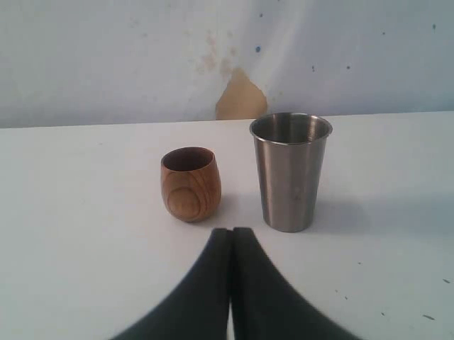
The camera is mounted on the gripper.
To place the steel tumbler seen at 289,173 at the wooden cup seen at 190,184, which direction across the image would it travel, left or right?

Left

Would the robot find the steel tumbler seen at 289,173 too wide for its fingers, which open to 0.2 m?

No

